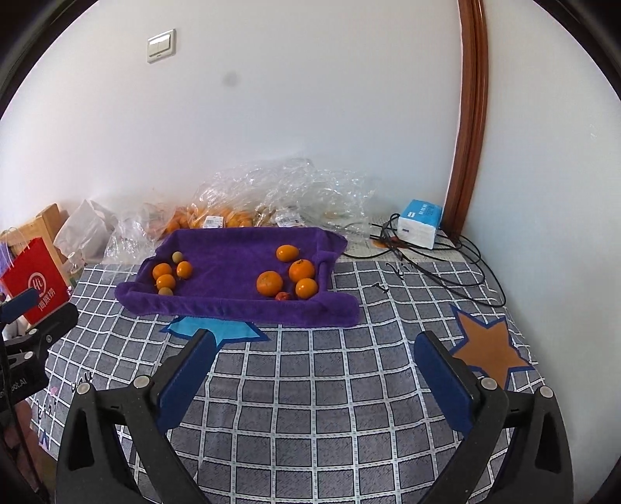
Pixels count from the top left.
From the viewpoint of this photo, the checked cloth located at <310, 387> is 255 millimeters away.
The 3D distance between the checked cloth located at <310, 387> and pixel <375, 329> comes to 124 millimeters.
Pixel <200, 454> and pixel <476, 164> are 785 millimeters apart.
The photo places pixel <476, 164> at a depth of 486 millimeters.
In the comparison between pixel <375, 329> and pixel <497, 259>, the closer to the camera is pixel <375, 329>.
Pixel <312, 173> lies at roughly 523 millimeters from the camera.
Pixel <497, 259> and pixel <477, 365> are 321 millimeters apart.
